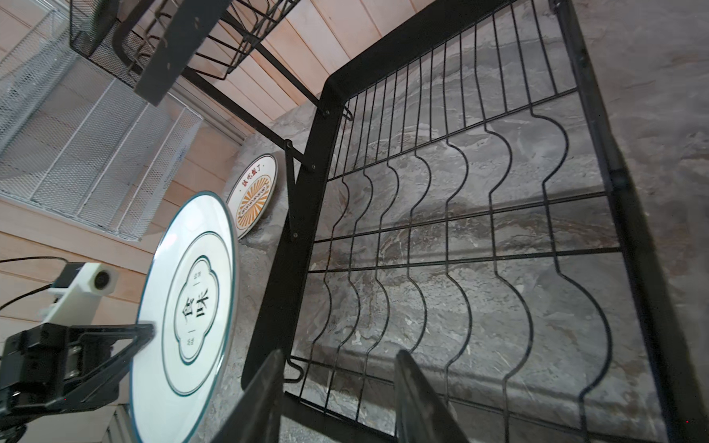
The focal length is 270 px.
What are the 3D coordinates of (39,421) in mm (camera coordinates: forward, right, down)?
(514, -651, 389)

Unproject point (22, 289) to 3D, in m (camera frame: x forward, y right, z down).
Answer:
(0.506, -0.687, 0.132)

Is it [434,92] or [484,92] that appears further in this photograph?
[434,92]

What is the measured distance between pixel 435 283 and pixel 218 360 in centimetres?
18.3

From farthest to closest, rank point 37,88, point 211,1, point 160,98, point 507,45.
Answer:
point 37,88, point 507,45, point 160,98, point 211,1

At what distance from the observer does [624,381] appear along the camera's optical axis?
0.160m

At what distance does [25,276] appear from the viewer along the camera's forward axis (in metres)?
0.509

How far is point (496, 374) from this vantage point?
0.642ft

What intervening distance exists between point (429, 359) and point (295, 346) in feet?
0.562

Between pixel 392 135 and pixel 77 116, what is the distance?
0.725m

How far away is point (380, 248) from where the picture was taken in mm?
301

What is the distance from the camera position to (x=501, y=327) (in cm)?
20.4

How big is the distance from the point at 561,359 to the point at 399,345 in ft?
0.379

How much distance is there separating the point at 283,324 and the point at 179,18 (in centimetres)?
26.0

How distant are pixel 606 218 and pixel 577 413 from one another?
0.116m

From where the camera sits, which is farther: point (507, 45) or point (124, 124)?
point (124, 124)

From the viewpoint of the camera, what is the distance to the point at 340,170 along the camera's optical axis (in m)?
0.410

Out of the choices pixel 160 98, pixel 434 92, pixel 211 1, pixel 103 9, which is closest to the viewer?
pixel 211 1

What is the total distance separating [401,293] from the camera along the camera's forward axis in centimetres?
26.4

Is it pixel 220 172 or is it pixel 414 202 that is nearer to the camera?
pixel 414 202

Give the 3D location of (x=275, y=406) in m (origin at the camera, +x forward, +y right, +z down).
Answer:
(0.069, -0.021, 0.045)

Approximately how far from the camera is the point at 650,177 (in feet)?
0.609

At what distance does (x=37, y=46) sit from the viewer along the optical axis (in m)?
0.455
